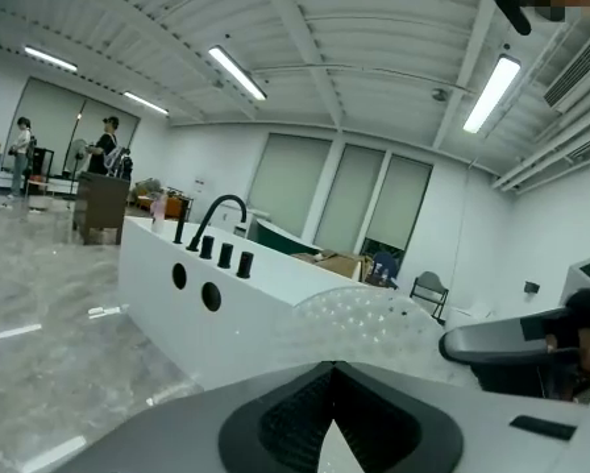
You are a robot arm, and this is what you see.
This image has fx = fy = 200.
Question: How far from the spot at column 277, row 248 is the spot at column 381, row 248?
(1) 375 centimetres
(2) 182 centimetres
Answer: 2

Question: How far from the tub at pixel column 204, row 299 is the spot at column 478, row 239?
(1) 379 centimetres
(2) 813 centimetres
Answer: 1

Question: How far from the spot at column 428, row 142 is the spot at column 190, row 332?
(1) 85 centimetres
(2) 388 centimetres
(3) 182 centimetres
Answer: 2

Question: How far from the spot at column 224, row 185 is the spot at column 505, row 290?
(1) 1560 centimetres
(2) 577 centimetres
(3) 949 centimetres
(4) 2566 centimetres
Answer: 2

